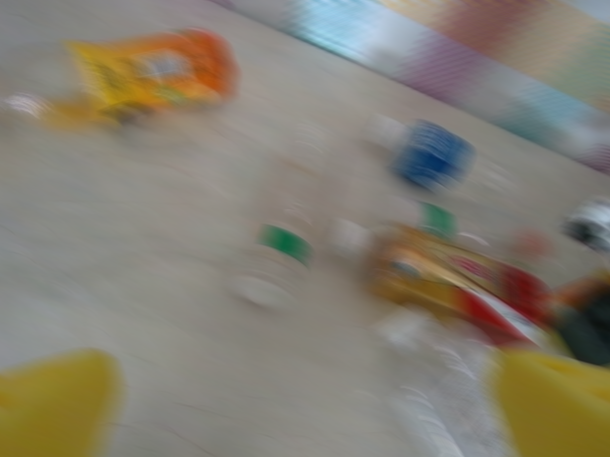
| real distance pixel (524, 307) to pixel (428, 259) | 9.0 cm |
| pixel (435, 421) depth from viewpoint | 24.3 cm |
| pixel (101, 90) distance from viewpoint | 28.1 cm |
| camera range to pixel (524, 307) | 29.9 cm |
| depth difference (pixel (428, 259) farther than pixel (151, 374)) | 4.8 cm |
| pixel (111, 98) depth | 28.9 cm |
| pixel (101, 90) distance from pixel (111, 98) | 1.0 cm |
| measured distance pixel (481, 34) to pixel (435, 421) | 45.8 cm |
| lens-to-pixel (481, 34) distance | 46.9 cm |
